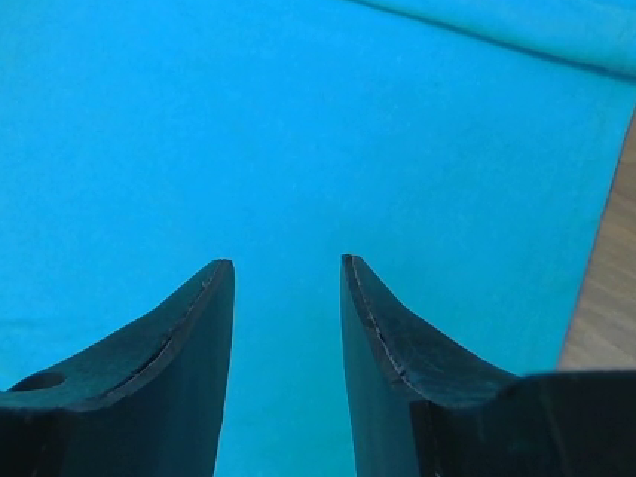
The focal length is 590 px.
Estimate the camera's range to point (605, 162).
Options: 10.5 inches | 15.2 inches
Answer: 10.5 inches
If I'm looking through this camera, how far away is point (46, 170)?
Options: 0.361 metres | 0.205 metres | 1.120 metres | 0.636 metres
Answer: 0.361 metres
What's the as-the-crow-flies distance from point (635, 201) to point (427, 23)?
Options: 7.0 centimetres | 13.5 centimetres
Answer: 13.5 centimetres
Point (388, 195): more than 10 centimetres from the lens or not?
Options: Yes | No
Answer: Yes
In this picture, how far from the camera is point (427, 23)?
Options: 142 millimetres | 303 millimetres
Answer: 303 millimetres
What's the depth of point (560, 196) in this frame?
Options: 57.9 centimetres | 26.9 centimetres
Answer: 26.9 centimetres
